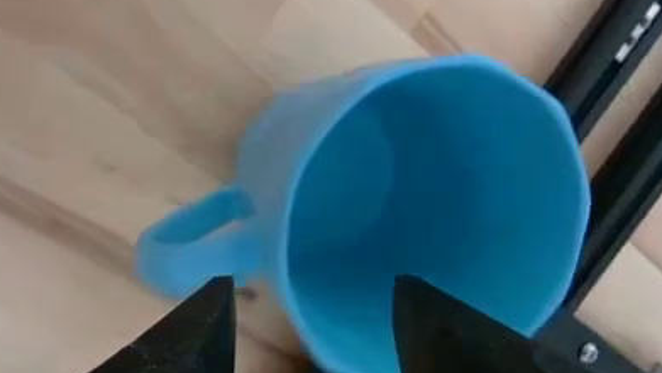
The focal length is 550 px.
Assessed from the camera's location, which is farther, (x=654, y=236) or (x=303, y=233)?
(x=654, y=236)

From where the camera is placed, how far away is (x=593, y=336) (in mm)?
268

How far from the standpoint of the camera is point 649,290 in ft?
1.002

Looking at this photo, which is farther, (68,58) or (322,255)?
(322,255)

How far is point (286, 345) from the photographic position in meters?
0.246

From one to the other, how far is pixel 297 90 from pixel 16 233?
12.2cm

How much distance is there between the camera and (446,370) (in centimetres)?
8.3

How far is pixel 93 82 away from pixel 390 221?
12.9 centimetres

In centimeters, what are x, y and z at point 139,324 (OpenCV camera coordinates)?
(-8.0, 5.8, 22.1)

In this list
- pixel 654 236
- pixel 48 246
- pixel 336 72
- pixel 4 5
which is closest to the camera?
pixel 4 5

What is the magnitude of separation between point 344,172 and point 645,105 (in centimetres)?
15.3

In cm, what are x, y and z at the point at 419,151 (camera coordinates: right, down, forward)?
(3.3, -1.3, 22.0)

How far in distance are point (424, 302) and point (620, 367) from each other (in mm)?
229

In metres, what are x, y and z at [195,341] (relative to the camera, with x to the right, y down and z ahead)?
(-0.019, 0.021, 0.073)

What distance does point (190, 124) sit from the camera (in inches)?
8.34

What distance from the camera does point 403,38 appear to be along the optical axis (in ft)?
0.770

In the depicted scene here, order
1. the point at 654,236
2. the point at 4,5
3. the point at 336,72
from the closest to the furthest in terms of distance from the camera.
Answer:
the point at 4,5 → the point at 336,72 → the point at 654,236

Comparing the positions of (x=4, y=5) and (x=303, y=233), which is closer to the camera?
(x=4, y=5)

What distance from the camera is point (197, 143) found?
0.702ft

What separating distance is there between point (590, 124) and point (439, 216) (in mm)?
97

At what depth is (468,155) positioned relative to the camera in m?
0.197

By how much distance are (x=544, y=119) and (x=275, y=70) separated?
10.3 cm

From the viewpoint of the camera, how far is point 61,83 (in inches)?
7.59
